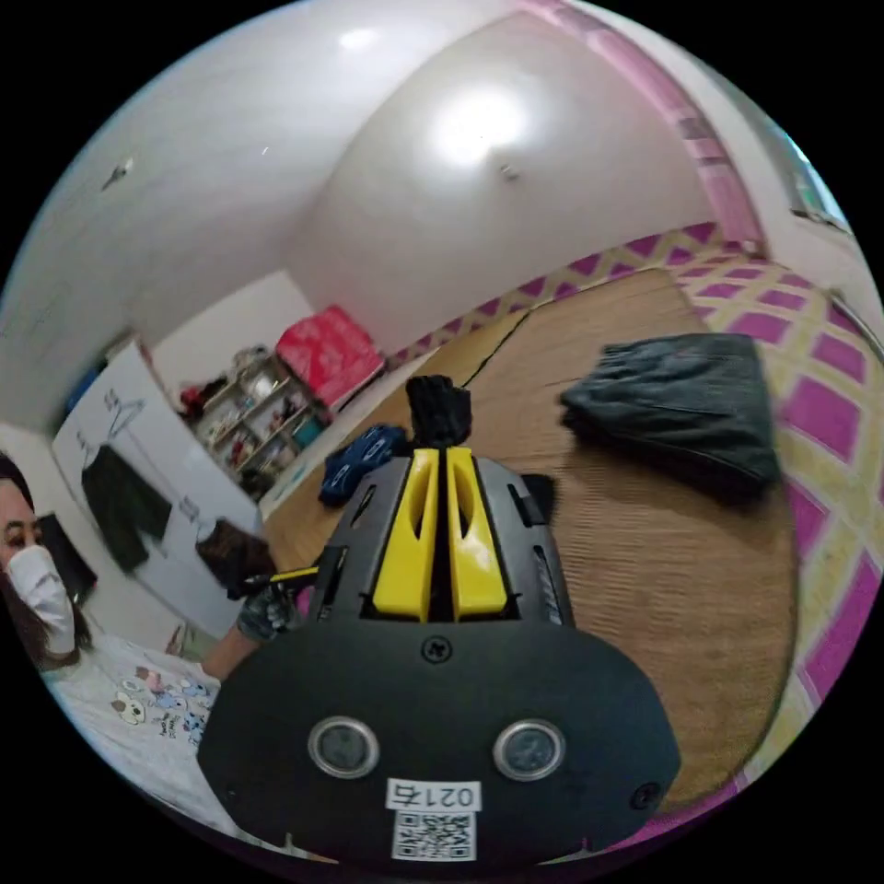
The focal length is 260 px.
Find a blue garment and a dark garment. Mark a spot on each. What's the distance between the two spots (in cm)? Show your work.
Blue garment: at (382, 443), depth: about 78.3 cm
Dark garment: at (668, 397), depth: about 27.3 cm
Gap in the image plane: about 49.4 cm
Depth gap = 78.3 - 27.3 = 51.0 cm
Straight-line distance = sqrt(gap in the image plane^2 + depth gap^2) = sqrt(49.4^2 + 51.0^2) = 71.0 cm
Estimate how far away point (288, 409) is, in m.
2.516
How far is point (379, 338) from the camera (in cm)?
267.1
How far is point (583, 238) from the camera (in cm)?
111.7
